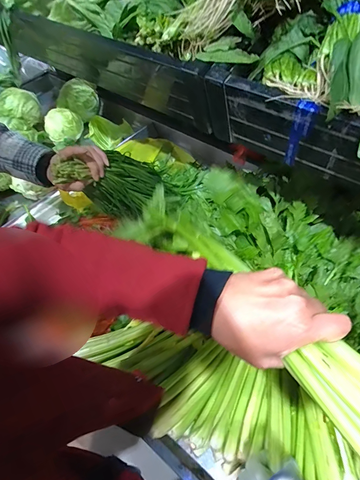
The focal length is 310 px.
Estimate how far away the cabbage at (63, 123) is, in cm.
118.4
